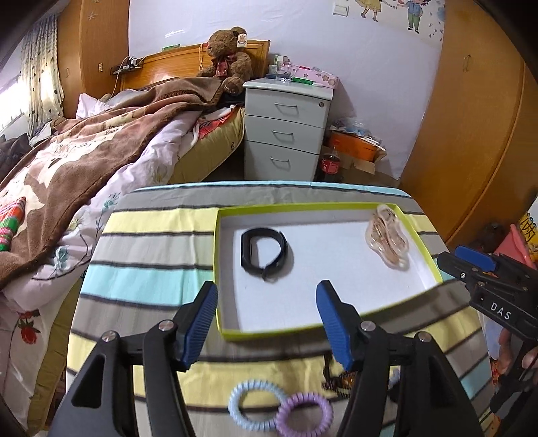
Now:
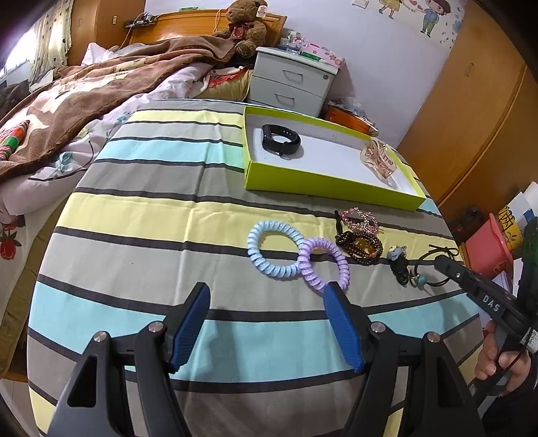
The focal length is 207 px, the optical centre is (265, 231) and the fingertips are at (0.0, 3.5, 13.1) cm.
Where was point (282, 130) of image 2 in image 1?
[266, 231]
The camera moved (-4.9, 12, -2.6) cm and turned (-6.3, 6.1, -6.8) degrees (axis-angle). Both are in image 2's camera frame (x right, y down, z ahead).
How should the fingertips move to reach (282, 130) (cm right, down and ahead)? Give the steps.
In image 1: (266, 231)
Lens distortion: too large to triangulate
Estimated depth ≈ 28.0 cm
Right of the camera ≈ 2.5 cm
Down from the camera ≈ -14.8 cm
Offset = (right, down, depth) − fingertips = (2.5, -14.8, 28.0) − (0.0, 3.5, 13.1) = (2.5, -18.3, 14.9) cm
Between the fingers? no
